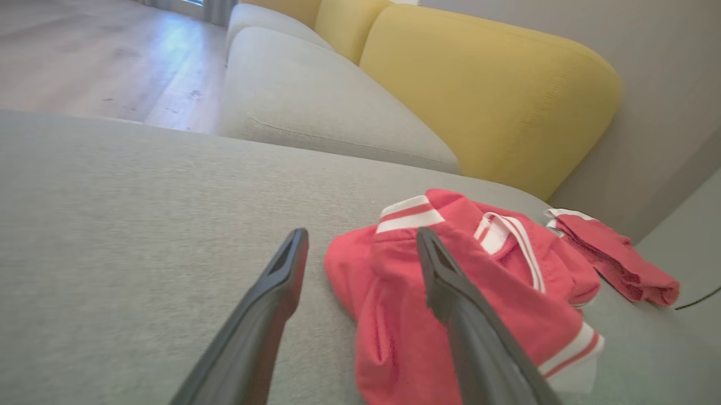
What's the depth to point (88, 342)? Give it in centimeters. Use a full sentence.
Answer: The depth of point (88, 342) is 12 centimeters.
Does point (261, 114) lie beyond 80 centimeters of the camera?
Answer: no
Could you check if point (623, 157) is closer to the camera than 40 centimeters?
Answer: no
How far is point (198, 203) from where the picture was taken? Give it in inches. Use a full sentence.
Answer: The depth of point (198, 203) is 8 inches.
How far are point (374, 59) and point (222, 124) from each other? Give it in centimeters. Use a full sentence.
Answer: Measured point to point, point (374, 59) and point (222, 124) are 102 centimeters apart.
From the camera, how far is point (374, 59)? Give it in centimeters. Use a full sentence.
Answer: The distance between the lens and point (374, 59) is 131 centimeters.
